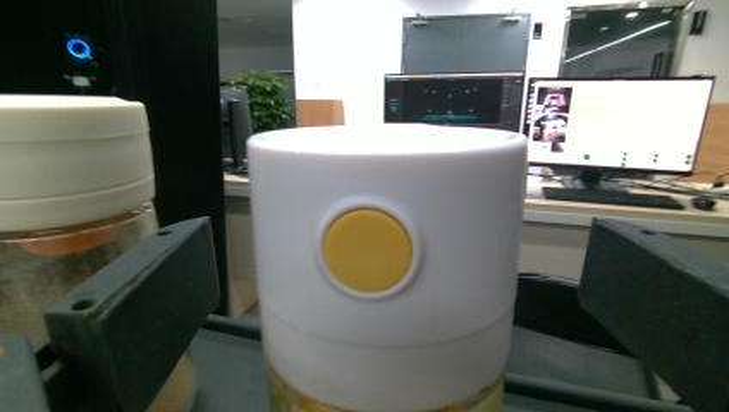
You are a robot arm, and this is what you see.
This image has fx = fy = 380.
Quick one: depth of point (162, 121)?
1. 1.4m
2. 2.8m
-> 1.
how far away is point (377, 18) from the camera in this shot
1. 2.4m
2. 3.4m
-> 2.
How far from the camera would you say point (561, 109) is?
1. 2.6m
2. 1.5m
-> 2.
